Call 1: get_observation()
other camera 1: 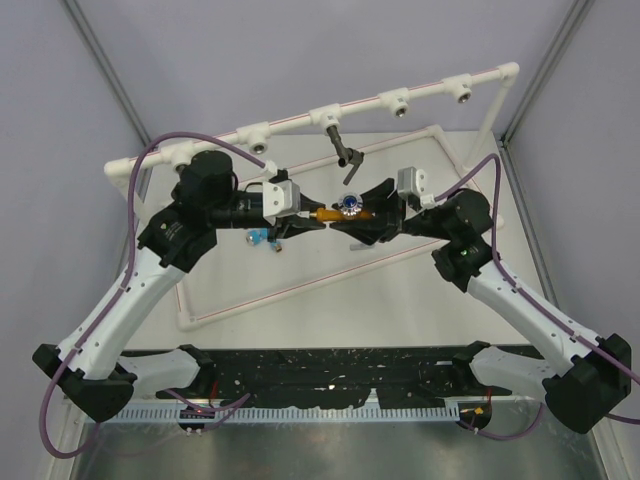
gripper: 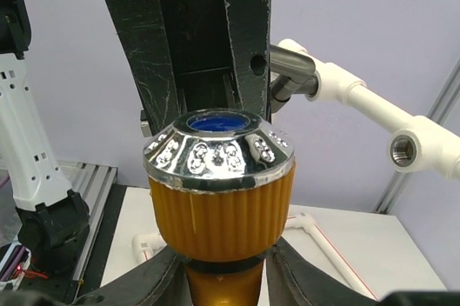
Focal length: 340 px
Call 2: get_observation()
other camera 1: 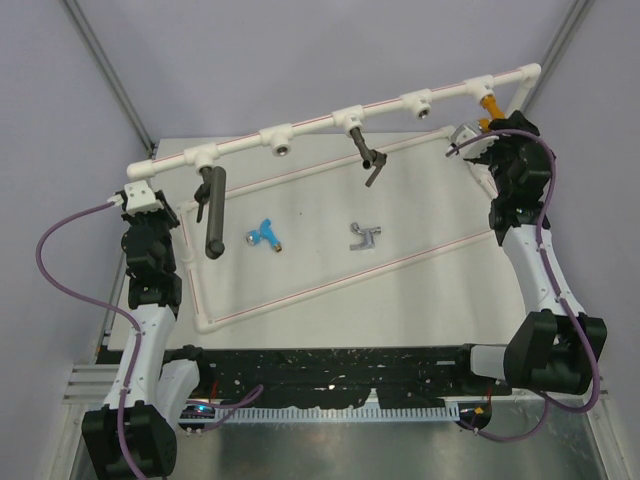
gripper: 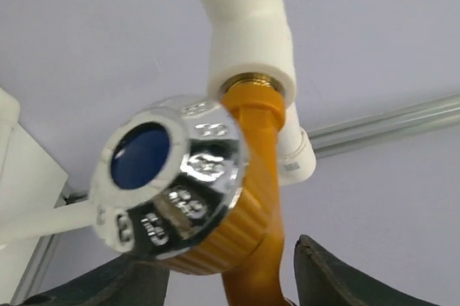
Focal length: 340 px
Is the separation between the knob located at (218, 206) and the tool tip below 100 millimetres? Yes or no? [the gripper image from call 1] Yes
